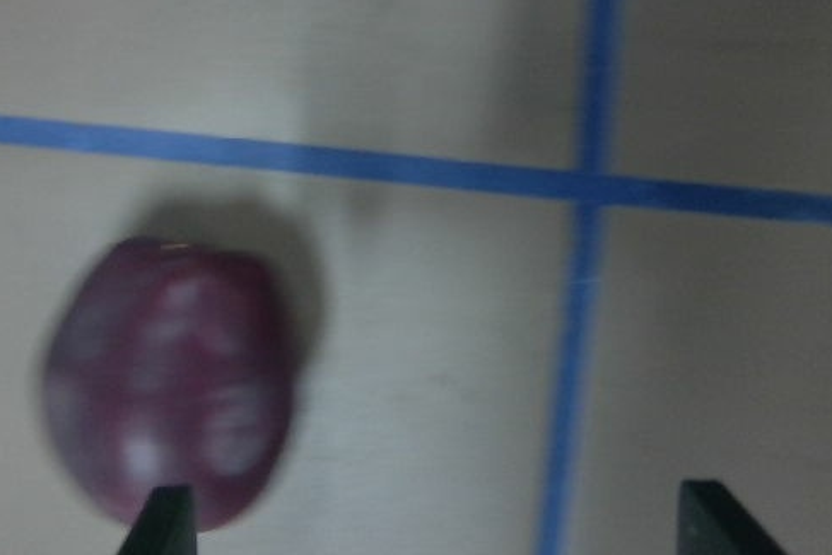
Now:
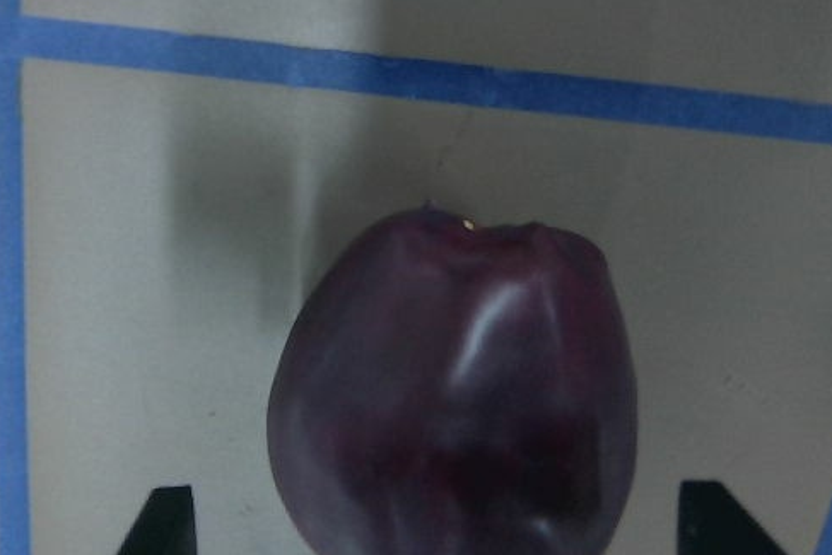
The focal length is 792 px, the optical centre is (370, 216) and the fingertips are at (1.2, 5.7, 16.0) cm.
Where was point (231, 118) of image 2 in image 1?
[41, 175]
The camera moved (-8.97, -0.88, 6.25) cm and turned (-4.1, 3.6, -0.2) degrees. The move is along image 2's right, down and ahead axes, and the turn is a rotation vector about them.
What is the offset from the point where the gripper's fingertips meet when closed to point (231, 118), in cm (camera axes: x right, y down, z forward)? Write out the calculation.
Same point in image 1: (41, 175)
Lens distortion: small
Without the rotation = (41, 175) rotated by (4.1, -3.6, 0.2) degrees = (-21, 115)
Disparity in x = -21 - 231 = -252 px
Pixels from centre = -21 - 370 = -391 px
Depth = (focal length · move right - pixels from centre · move ahead) / disparity = (792 · (-8.97) - (-391) · 6.25) / (-252) = (-7104.24 - (-2443.75)) / (-252) = -4660.49 / (-252) = 18.5 cm
Right of the camera = (x - centre x) · depth / focal length = (231 - 370) · 18.5 / 792 = -3.2 cm
Down from the camera = (y - centre y) · depth / focal length = (118 - 216) · 18.5 / 792 = -2.3 cm
From the fingertips = (right, down, depth) - fingertips = (-3.2, -2.3, 18.5) - (1.2, 5.7, 16.0) = (-4.4, -8.0, 2.5) cm
Between the fingers? no
